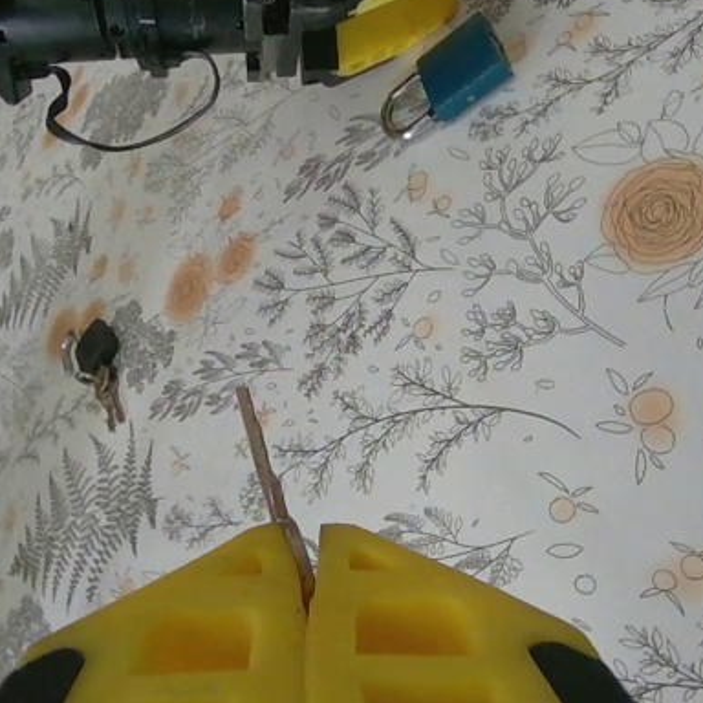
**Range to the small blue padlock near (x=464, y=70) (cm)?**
30

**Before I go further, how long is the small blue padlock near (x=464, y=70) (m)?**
0.07

